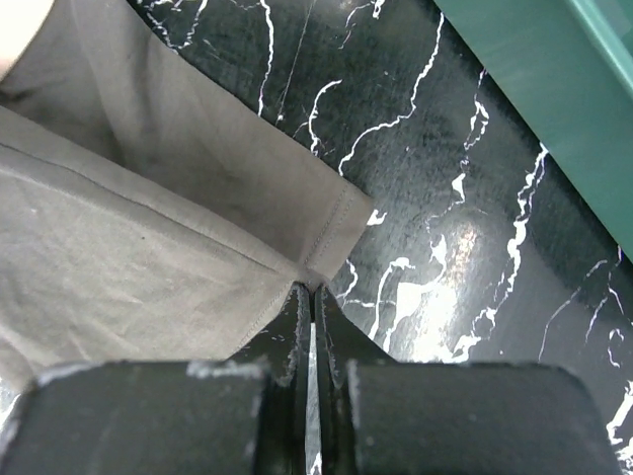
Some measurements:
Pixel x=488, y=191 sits 19.3cm from the camera.
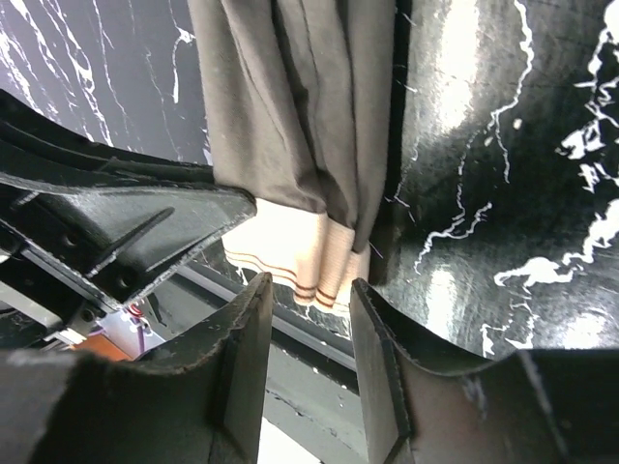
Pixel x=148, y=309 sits 40.4cm from the camera.
